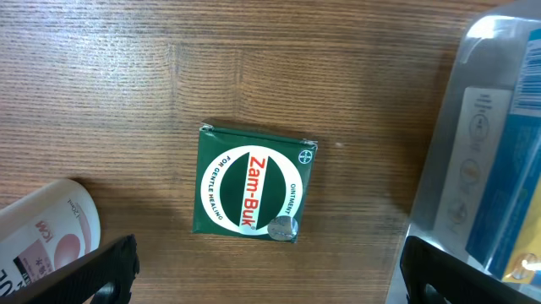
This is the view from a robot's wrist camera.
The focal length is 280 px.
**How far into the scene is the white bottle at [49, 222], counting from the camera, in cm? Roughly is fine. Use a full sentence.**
The white bottle at [49, 222] lies at roughly 13 centimetres from the camera.

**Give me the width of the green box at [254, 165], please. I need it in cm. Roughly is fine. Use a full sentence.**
From the image, the width of the green box at [254, 165] is estimated at 6 centimetres.

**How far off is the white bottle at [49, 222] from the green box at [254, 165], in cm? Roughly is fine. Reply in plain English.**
Straight-line distance, the green box at [254, 165] to the white bottle at [49, 222]: 11 centimetres.

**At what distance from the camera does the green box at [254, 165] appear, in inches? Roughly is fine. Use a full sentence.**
The z-distance from the camera to the green box at [254, 165] is 6 inches.

